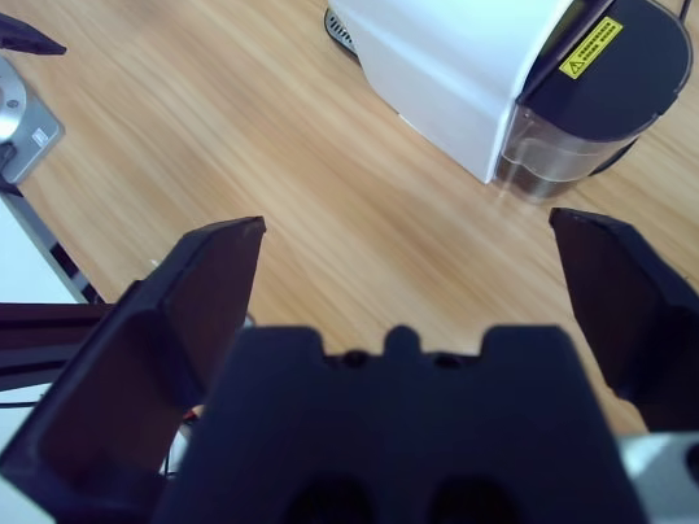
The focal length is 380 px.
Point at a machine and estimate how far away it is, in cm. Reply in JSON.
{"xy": [455, 23], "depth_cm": 22.5}
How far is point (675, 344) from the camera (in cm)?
7.5
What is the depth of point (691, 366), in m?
0.071
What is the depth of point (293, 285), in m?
0.408
